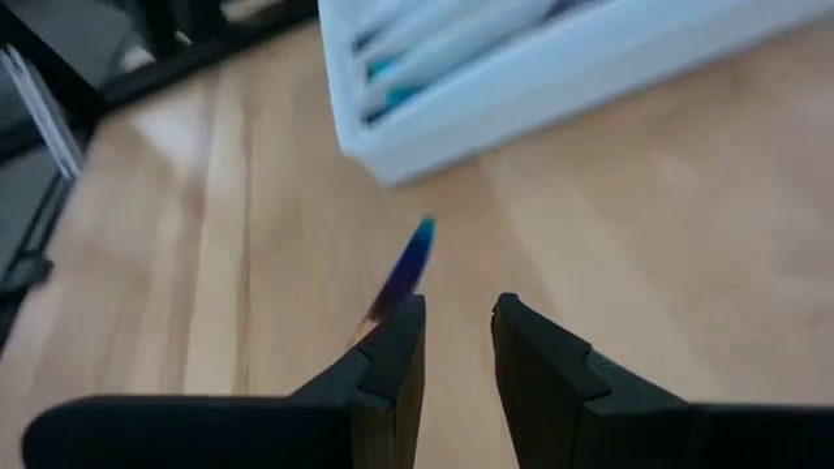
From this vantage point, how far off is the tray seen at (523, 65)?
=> around 29.1 cm
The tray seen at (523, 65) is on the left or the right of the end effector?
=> right
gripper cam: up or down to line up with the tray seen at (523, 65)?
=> up
